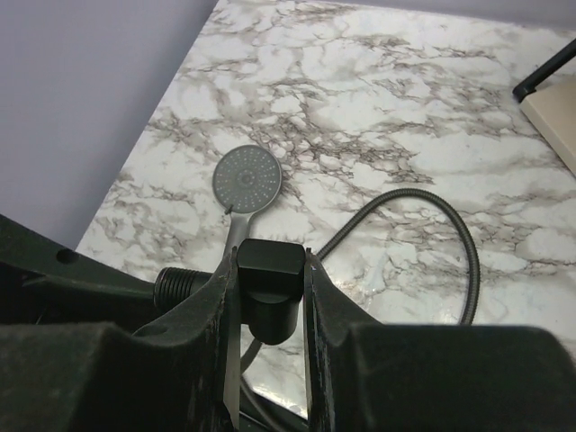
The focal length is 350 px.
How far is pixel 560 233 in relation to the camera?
47.2 cm

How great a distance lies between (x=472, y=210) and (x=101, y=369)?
54.9 centimetres

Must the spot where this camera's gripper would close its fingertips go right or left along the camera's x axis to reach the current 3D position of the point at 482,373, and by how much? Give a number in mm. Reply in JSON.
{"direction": "right", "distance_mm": 23}

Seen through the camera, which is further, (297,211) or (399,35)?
(399,35)

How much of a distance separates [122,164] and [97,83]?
0.16 meters

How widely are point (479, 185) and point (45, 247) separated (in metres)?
0.53

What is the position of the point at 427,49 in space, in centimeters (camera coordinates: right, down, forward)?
(24.1, -29.8, 61.9)

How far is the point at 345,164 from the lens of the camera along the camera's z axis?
577 mm

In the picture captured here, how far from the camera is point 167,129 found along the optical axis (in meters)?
0.68

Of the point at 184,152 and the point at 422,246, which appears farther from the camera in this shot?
the point at 184,152

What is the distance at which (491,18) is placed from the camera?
61.0 centimetres

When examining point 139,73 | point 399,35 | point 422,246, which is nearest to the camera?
point 422,246

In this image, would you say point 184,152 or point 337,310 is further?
point 184,152

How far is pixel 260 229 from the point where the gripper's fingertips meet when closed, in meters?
0.42

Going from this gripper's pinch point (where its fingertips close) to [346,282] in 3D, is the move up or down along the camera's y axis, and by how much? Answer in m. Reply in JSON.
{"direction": "down", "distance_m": 0.073}

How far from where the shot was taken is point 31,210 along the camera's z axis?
577 millimetres

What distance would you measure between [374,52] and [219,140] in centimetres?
32.7

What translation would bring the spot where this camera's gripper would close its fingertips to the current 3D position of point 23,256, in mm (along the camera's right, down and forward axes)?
(-114, -2, 8)

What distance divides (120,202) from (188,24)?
42.2 cm

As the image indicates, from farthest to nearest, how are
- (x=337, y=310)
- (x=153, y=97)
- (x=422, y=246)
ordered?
(x=153, y=97)
(x=422, y=246)
(x=337, y=310)

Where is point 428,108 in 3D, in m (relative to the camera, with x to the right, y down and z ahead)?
(0.228, -0.180, 0.578)

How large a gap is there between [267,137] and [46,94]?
35.4cm

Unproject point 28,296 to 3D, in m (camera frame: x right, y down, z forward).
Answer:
(-0.125, 0.038, 0.167)

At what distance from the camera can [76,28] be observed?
55.6 cm

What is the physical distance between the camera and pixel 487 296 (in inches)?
18.33

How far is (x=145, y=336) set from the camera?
7.0 centimetres

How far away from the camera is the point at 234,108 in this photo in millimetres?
666
